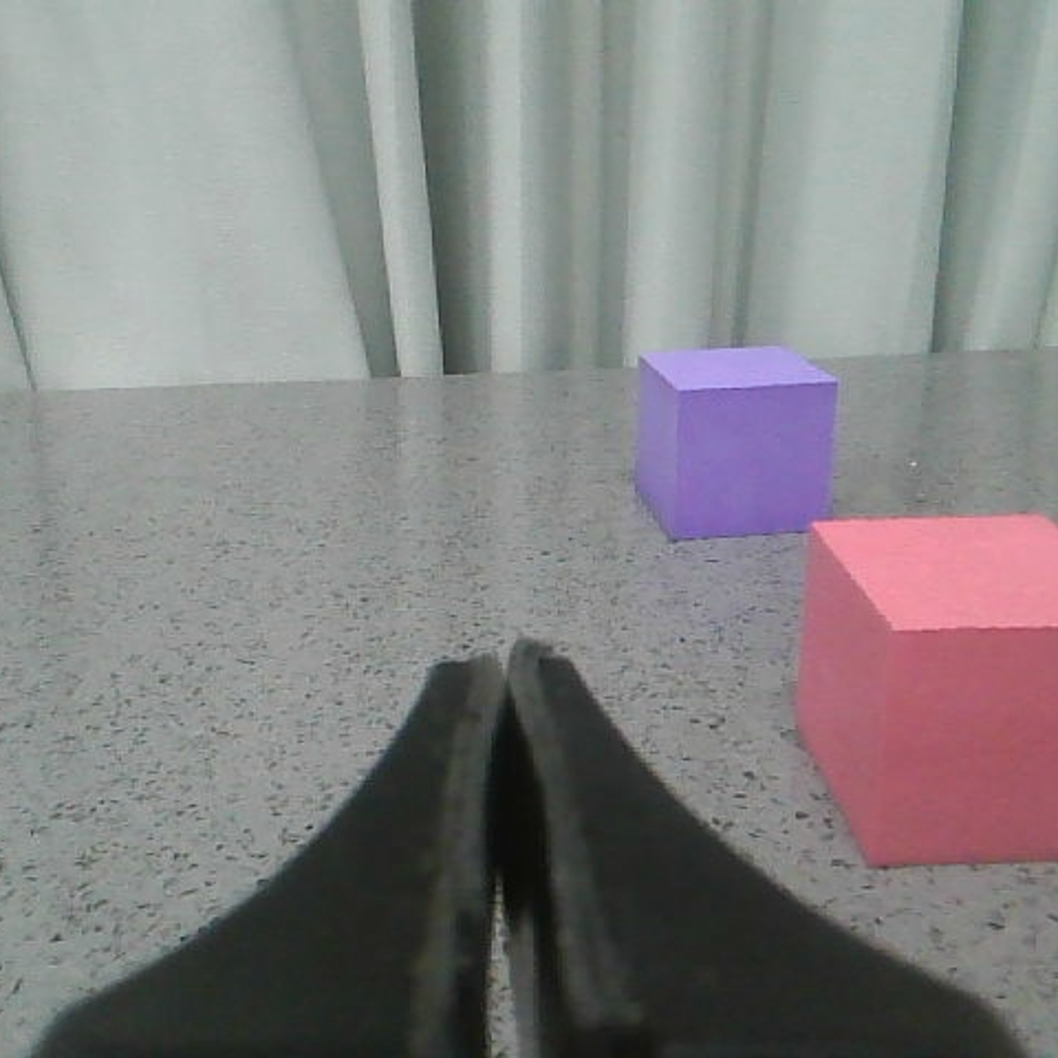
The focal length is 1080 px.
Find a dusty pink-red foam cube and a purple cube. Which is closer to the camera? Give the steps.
Dusty pink-red foam cube: pixel (986, 682), depth ≈ 22.4 cm
Purple cube: pixel (735, 419), depth ≈ 39.7 cm
Compare the depths: 22.4 < 39.7
Closer to the camera: dusty pink-red foam cube
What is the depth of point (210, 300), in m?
0.636
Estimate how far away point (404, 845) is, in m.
0.079
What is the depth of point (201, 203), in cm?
61.6
